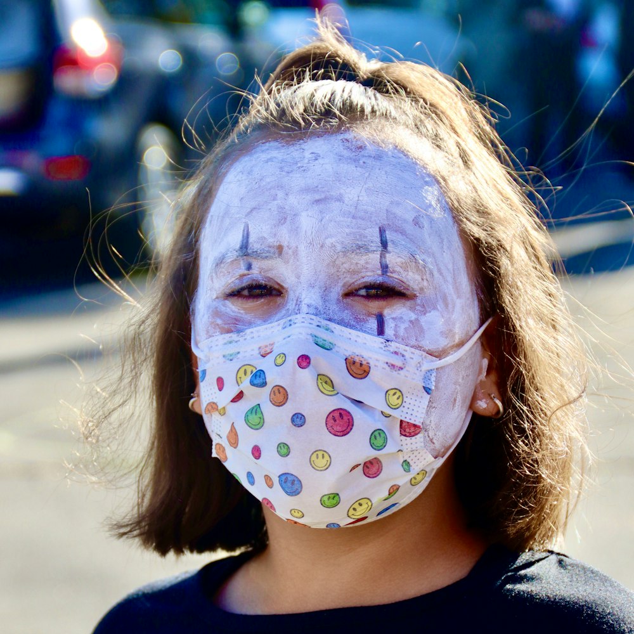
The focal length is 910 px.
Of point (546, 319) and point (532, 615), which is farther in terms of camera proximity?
point (546, 319)

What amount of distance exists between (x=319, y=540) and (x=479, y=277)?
61 centimetres

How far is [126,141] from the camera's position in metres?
7.02

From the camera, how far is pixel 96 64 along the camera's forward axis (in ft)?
22.1

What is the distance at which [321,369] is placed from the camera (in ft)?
5.42

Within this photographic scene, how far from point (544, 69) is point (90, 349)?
5142 millimetres

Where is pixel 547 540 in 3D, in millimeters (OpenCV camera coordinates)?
(475, 461, 1868)

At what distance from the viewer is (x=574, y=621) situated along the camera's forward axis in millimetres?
1572

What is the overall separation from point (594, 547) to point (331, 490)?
2.25 m

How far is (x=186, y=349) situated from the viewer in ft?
6.75

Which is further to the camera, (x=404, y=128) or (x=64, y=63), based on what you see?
(x=64, y=63)

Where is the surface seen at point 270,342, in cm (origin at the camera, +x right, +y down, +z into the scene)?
(-9, 5, 171)

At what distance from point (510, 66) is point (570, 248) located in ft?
8.34

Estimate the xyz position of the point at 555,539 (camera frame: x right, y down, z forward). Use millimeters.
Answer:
(508, 475, 1930)

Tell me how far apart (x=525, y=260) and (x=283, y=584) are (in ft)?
2.75

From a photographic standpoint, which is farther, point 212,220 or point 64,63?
point 64,63

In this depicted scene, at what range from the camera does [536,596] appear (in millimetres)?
1622

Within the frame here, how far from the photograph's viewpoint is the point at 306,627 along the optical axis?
1.72m

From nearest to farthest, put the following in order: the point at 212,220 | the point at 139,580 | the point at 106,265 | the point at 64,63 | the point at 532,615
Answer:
the point at 532,615, the point at 212,220, the point at 139,580, the point at 64,63, the point at 106,265

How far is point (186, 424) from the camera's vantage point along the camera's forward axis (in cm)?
212

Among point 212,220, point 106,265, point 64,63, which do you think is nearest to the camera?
point 212,220

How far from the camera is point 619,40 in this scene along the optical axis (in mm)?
8438

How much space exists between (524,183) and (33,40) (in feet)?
18.2
